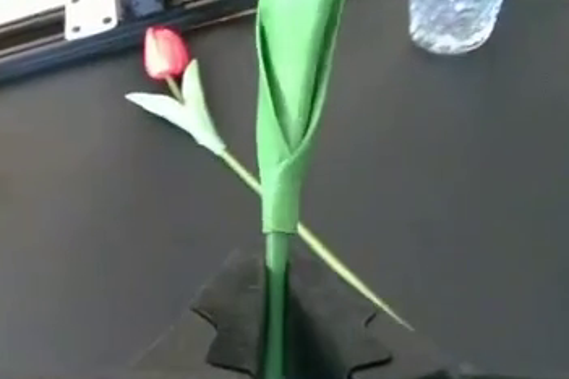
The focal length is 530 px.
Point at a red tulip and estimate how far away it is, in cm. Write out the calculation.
Position in the image: (167, 59)
Edges: (166, 28), (166, 78)
Apparent span = 78 - 28 = 50 px
Physical span ≈ 4.1 cm
Depth = focal length × physical span / apparent span = 530 × 4.1 / 50 = 43.5 cm
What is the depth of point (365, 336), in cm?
6.7
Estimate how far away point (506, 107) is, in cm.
36.3
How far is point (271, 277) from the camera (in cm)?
8.9
